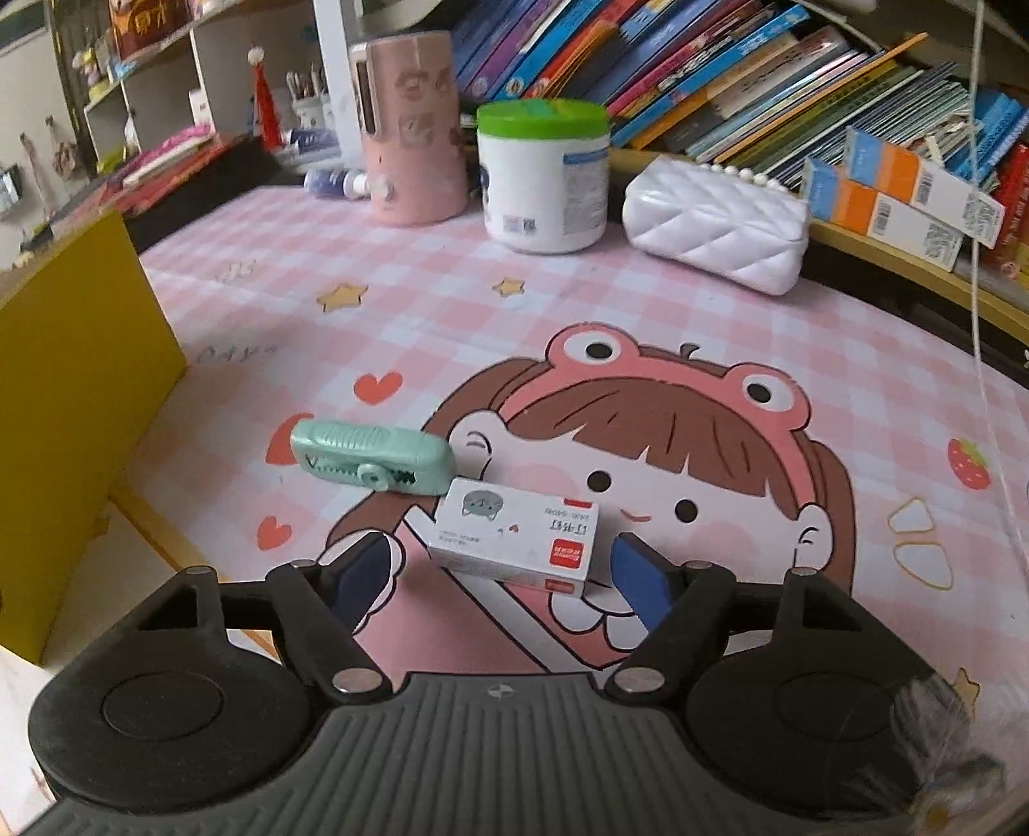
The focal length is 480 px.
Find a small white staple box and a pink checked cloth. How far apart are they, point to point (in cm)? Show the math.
Small white staple box: at (498, 532), depth ≈ 15.9 cm
Pink checked cloth: at (416, 312), depth ≈ 27.8 cm
Offset across the image ≈ 11.4 cm
Depth offset = 27.8 − 15.9 = 11.9 cm
Distance = √(offset across the image² + depth offset²) = √(11.4² + 11.9²) = 16.5 cm
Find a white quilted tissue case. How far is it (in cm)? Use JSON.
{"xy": [723, 224], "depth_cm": 25.1}
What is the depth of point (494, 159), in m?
0.28
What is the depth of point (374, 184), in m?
0.35
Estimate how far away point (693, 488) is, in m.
0.18
